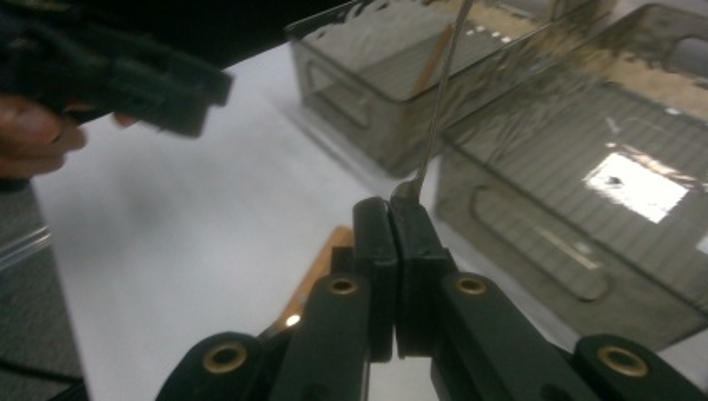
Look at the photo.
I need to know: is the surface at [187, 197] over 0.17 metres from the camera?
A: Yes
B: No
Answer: A
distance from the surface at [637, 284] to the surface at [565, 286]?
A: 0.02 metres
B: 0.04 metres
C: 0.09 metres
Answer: B
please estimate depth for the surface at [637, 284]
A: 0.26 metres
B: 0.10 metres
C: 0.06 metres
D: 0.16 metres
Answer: D
